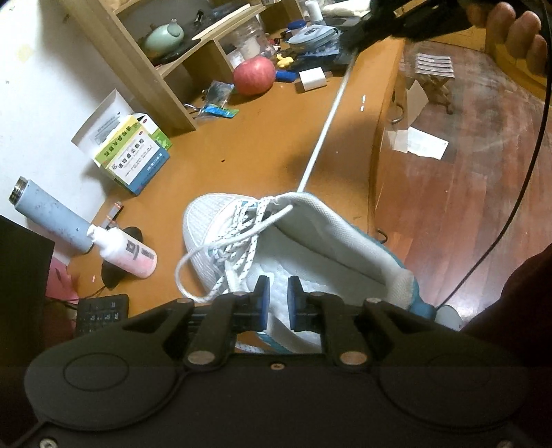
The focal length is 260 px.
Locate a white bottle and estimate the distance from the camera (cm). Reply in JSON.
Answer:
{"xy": [128, 255], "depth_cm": 29.1}

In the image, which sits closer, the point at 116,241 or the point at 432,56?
the point at 116,241

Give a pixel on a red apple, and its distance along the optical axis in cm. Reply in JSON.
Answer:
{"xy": [254, 76], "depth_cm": 40.9}

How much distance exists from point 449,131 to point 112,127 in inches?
59.63

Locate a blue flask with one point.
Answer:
(51,214)

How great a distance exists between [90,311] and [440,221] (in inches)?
47.51

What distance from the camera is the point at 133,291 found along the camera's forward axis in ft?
1.078

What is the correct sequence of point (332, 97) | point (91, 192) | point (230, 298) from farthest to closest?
point (91, 192) > point (332, 97) > point (230, 298)

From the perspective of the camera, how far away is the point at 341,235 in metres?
0.160

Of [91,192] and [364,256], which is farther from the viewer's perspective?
[91,192]

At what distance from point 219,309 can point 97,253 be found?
0.472m

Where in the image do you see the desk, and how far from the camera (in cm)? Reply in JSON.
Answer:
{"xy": [269, 144], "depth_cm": 36.8}

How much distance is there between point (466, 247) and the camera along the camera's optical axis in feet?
2.821

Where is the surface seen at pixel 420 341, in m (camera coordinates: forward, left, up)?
(0.059, -0.040, -0.034)

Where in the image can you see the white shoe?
(311, 248)

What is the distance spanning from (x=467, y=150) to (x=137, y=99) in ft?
4.750

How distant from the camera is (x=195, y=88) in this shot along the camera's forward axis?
0.587 m

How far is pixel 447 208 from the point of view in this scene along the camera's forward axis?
96.9 cm

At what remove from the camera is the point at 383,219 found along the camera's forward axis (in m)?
1.075

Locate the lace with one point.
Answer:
(324, 128)

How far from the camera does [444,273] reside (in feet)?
2.818

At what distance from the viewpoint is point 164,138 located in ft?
1.534

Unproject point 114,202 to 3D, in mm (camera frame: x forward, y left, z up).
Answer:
(481, 359, 45)
